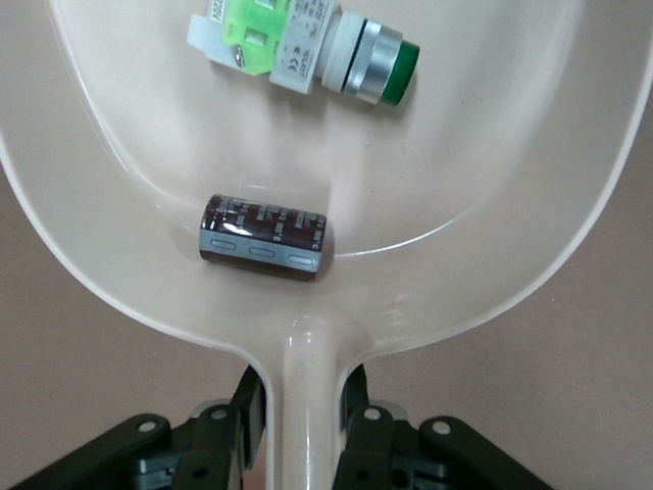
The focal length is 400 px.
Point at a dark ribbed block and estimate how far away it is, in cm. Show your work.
Location: (264, 236)
Edge pixels: (201, 226), (322, 249)
Span in pixels = sqrt((322 - 201)**2 + (249 - 226)**2) = 123 px
Physical span ~ 5.4 cm
Distance from the camera = focal length * physical span / span in pixels = 400 * 5.4 / 123 = 17.6 cm
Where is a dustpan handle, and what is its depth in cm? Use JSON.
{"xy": [303, 399], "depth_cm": 13.4}
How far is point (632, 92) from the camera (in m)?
0.139
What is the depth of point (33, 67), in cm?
14.9
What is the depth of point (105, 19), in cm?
16.3
